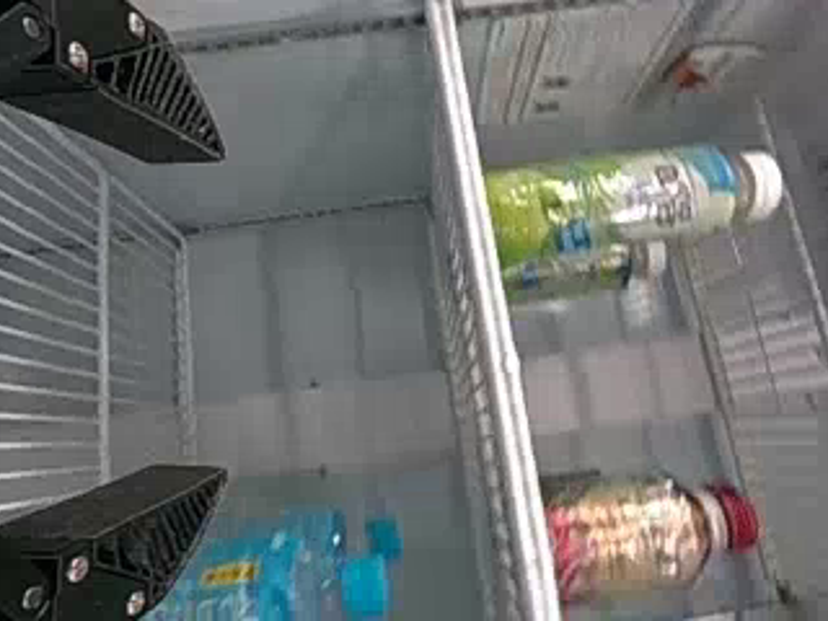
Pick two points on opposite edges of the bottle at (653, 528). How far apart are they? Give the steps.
True span ≈ 5.7 cm
Endpoints: (646, 477), (661, 587)
Apparent span = √((661 - 646)² + (587 - 477)²) = 111 px
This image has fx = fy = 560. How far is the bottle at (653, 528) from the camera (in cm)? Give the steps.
Depth = focal length × true span / apparent span = 560 × 5.7 / 111 = 28.8 cm
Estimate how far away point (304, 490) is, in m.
0.589
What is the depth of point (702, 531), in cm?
30.1
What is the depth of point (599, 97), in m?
0.475
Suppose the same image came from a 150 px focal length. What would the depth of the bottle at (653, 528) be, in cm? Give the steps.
Depth = focal length × true span / apparent span = 150 × 5.7 / 111 = 7.7 cm
